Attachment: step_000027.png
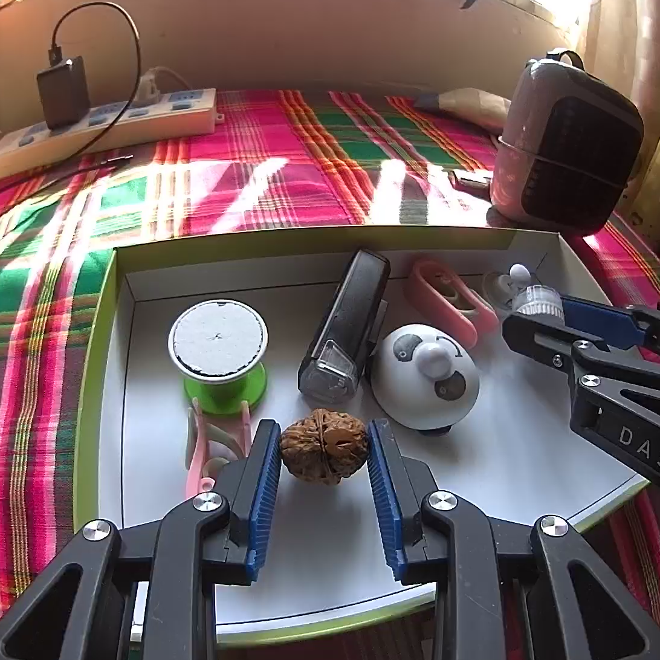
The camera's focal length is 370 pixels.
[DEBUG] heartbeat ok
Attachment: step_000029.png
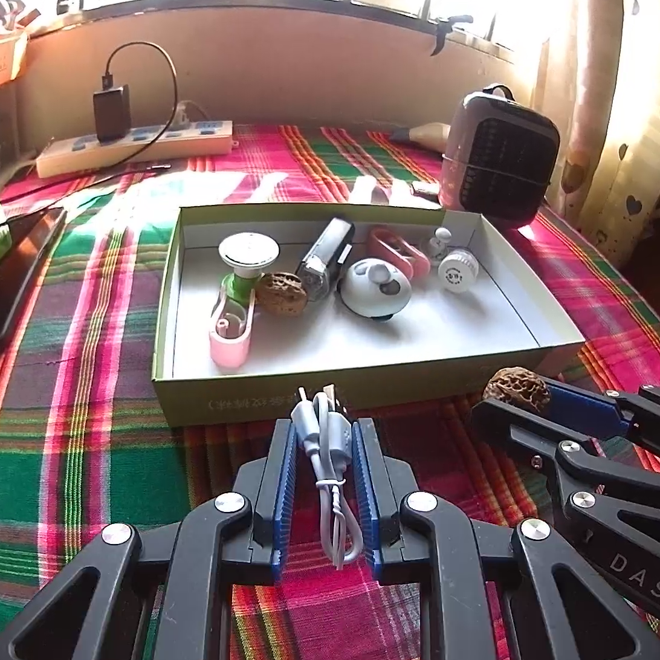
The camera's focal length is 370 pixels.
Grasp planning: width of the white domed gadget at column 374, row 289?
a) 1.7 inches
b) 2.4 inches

a)

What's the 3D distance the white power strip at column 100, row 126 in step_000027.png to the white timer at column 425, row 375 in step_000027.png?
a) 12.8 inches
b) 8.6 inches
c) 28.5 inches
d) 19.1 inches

a)

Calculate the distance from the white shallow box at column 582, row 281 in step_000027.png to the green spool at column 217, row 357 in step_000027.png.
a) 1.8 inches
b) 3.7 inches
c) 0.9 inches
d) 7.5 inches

d)

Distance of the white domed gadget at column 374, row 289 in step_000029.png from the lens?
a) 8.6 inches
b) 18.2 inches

a)

